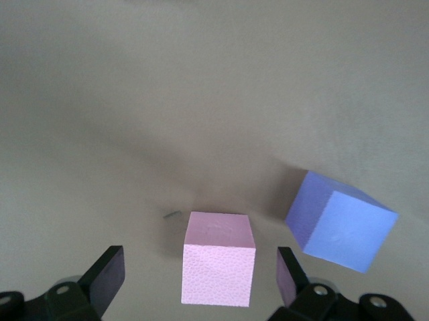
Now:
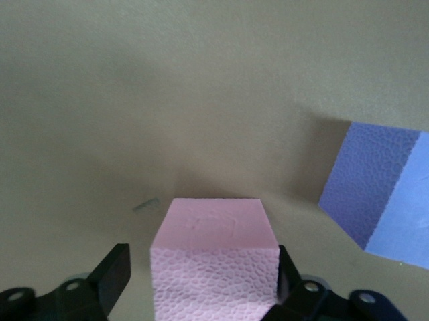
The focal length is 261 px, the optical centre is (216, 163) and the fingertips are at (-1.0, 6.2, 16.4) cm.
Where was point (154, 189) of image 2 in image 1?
[178, 205]
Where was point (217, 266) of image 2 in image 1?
[220, 256]
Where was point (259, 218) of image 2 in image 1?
[245, 228]
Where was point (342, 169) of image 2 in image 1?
[299, 201]
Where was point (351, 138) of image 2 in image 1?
[306, 181]
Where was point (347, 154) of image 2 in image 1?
[303, 191]
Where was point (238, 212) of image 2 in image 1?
[233, 224]
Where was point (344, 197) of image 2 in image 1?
[297, 219]
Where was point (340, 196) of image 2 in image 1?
[296, 218]
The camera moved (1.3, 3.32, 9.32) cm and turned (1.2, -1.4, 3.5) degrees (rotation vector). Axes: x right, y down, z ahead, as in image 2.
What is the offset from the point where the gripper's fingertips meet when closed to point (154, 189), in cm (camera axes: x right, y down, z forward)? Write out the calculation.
Same point in image 1: (178, 205)
Lens distortion: small
With the camera's turn undone = (178, 205) rotated by (-1.2, 1.4, -3.5) degrees = (187, 213)
Shift in x = 187 - 154 = 33 px
Pixels from centre = 187 - 216 = -29 px
Depth = (focal length × move right - pixels from centre × move ahead) / shift = (261 × 1.3 - (-29) × 9.32) / 33 = (339.3 - (-270.28)) / 33 = 609.58 / 33 = 18.5 cm
Right of the camera = (x - centre x) × depth / focal length = (154 - 216) × 18.5 / 261 = -4.4 cm
Down from the camera = (y - centre y) × depth / focal length = (189 - 163) × 18.5 / 261 = 1.8 cm
Offset = (right, down, depth) - fingertips = (-4.4, 1.8, 18.5) - (-1.0, 6.2, 16.4) = (-3.4, -4.4, 2.1) cm
Is that point where the fingertips would close? no
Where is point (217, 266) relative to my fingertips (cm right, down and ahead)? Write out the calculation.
Same point in image 1: (220, 256)
Lens distortion: small
With the camera's turn undone = (220, 256) rotated by (-1.2, 1.4, -3.5) degrees = (232, 262)
Shift in x = 232 - 217 = 15 px
Pixels from centre = 232 - 216 = 16 px
Depth = (focal length × move right - pixels from centre × move ahead) / shift = (261 × 1.3 - 16 × 9.32) / 15 = (339.3 - 149.12) / 15 = 190.18 / 15 = 12.7 cm
Right of the camera = (x - centre x) × depth / focal length = (217 - 216) × 12.7 / 261 = 0.0 cm
Down from the camera = (y - centre y) × depth / focal length = (266 - 163) × 12.7 / 261 = 5.0 cm
Offset = (right, down, depth) - fingertips = (0.0, 5.0, 12.7) - (-1.0, 6.2, 16.4) = (1.0, -1.2, -3.7) cm
Is that point where the fingertips would close? maybe
